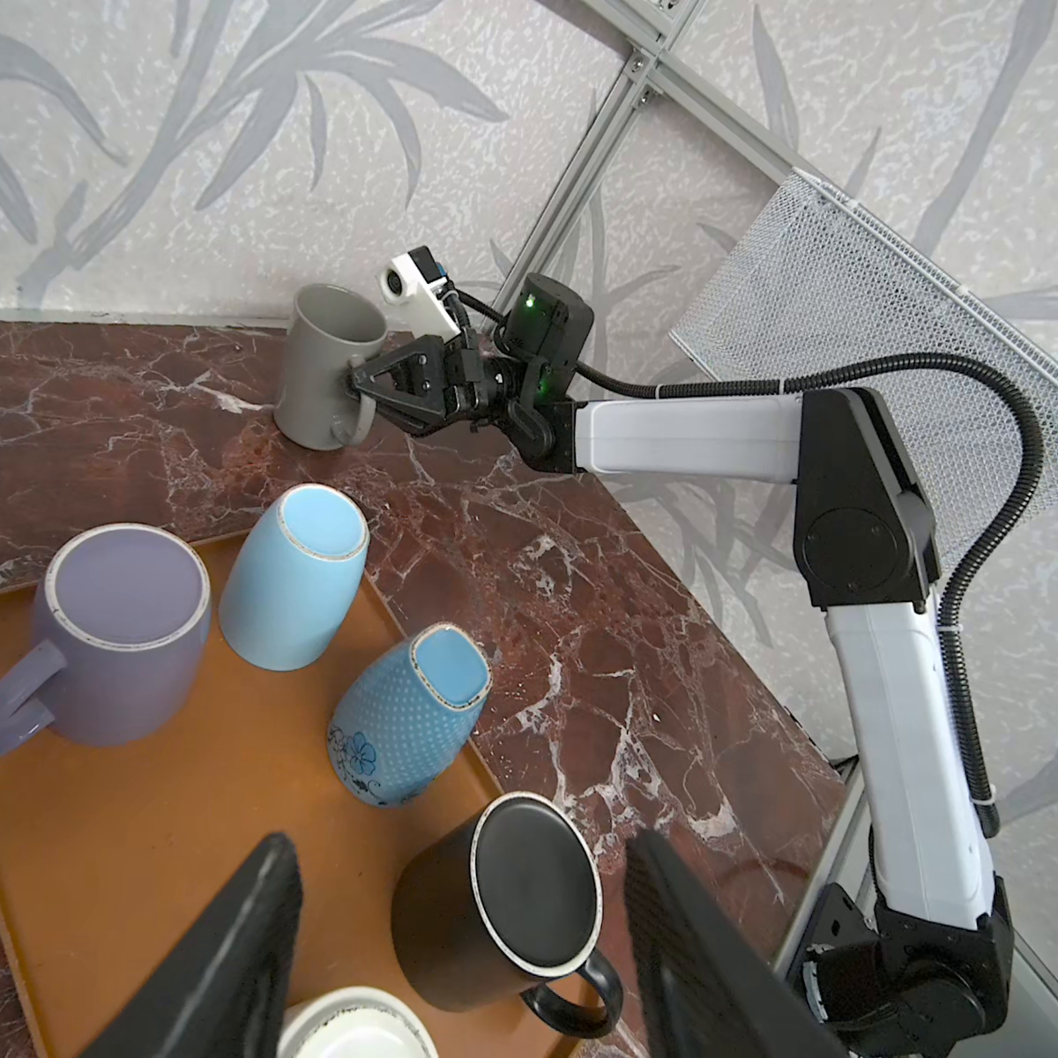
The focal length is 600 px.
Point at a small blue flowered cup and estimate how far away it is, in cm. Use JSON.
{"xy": [409, 711], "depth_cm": 33.6}
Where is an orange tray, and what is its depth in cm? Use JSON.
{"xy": [104, 853], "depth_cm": 30.3}
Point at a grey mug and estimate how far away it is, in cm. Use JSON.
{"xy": [321, 406], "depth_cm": 52.5}
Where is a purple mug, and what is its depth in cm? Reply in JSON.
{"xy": [122, 622], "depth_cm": 29.0}
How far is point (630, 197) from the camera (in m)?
0.77
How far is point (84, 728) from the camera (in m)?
0.32
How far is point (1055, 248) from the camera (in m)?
0.52
